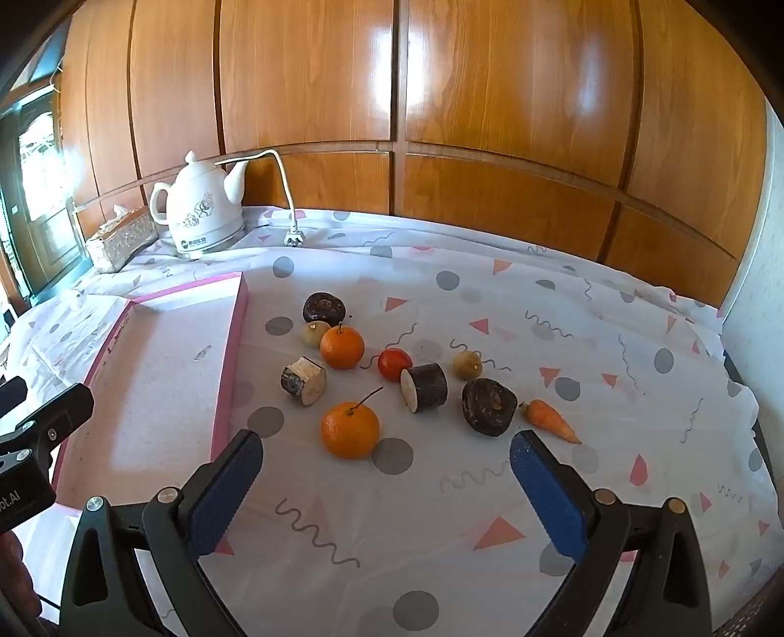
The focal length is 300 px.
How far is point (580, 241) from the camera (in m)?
0.42
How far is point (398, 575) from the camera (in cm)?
14.3
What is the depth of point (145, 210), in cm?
50.9
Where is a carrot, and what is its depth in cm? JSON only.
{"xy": [551, 420], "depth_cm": 22.1}
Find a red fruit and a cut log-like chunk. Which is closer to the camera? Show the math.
Red fruit: at (395, 364), depth: about 25.7 cm
Cut log-like chunk: at (304, 381), depth: about 22.3 cm
Depths: 22.3 < 25.7
Closer to the camera: cut log-like chunk
